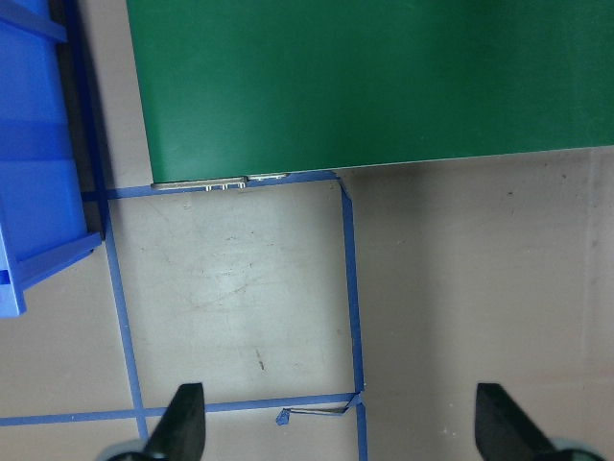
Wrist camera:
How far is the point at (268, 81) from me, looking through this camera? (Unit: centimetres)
35.0

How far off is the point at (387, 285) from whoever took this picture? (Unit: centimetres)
45.6

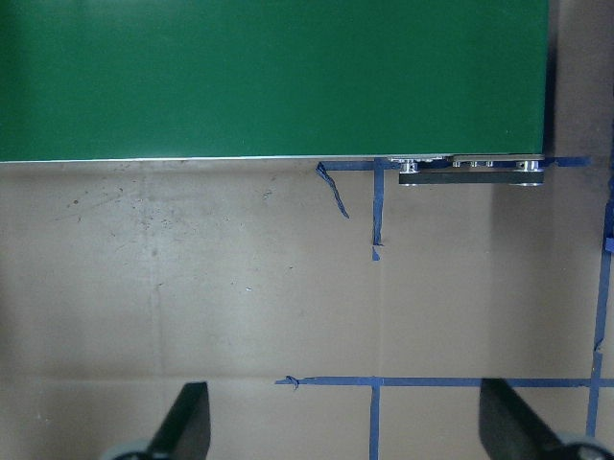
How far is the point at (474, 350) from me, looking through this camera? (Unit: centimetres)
48.9

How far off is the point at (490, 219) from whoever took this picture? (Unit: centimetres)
46.8

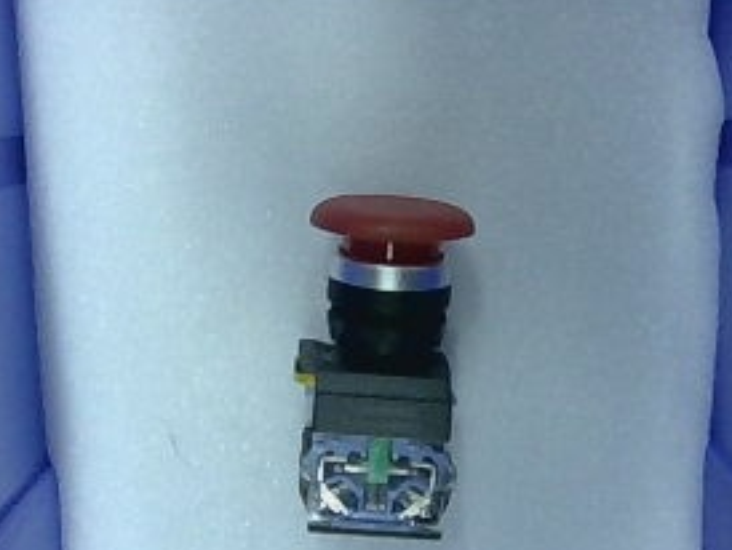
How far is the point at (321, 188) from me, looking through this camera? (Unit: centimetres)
31.0

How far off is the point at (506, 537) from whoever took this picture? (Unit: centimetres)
32.1

